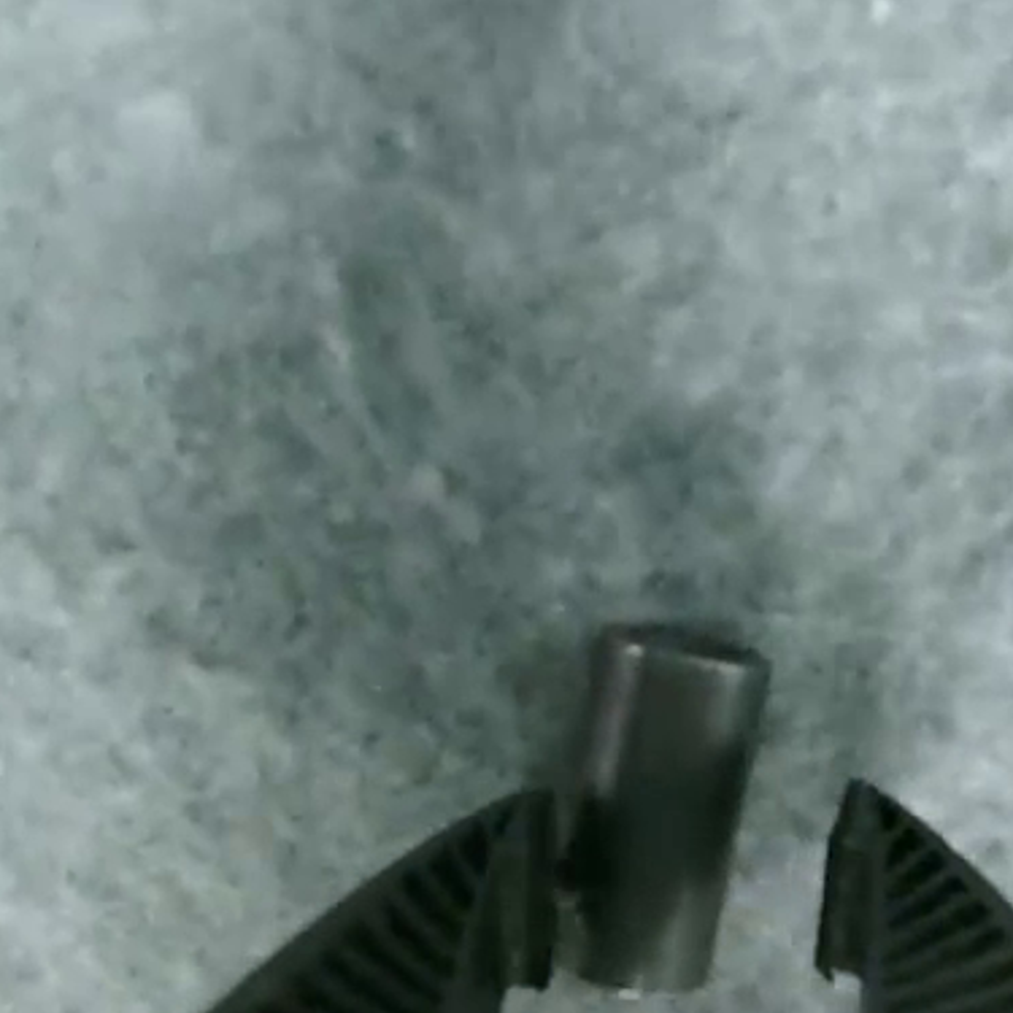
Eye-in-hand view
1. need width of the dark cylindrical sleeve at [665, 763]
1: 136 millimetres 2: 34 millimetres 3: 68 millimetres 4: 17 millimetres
4
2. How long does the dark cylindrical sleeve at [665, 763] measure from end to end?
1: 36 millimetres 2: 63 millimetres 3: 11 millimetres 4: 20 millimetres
1
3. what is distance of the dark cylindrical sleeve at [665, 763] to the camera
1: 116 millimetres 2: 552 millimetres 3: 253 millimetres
1
